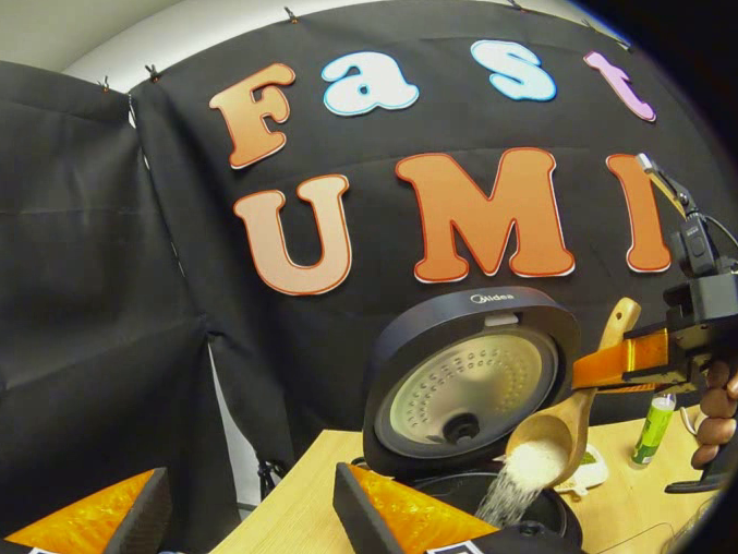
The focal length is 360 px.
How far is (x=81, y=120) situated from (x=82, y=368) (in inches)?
30.82

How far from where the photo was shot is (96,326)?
1.831ft

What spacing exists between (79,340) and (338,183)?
68.4cm

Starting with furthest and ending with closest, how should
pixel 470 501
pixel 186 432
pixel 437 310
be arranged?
pixel 186 432 > pixel 470 501 > pixel 437 310

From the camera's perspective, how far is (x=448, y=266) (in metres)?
0.726

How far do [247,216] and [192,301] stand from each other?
0.347m

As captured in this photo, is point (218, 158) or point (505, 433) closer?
point (505, 433)

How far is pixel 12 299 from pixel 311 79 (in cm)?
89.1

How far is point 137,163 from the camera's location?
856 millimetres

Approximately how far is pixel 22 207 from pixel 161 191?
483 mm

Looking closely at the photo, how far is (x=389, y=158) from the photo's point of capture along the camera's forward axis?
29.09 inches

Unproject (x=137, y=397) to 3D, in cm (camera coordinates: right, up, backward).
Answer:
(-50.7, -30.8, -61.2)

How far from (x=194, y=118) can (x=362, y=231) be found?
650mm

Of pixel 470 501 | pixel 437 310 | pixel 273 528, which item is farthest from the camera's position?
pixel 273 528

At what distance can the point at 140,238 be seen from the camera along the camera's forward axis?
0.779m

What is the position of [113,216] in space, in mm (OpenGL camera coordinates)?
(-616, 202, -697)

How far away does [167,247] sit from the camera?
89.1 cm

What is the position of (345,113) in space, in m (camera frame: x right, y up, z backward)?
(-0.020, 0.441, -0.761)

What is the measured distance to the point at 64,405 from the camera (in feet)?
1.345

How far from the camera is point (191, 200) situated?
899 millimetres

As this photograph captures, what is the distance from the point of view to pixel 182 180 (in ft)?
2.934

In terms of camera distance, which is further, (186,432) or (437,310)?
(186,432)

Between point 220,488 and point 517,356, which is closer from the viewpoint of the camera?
point 517,356
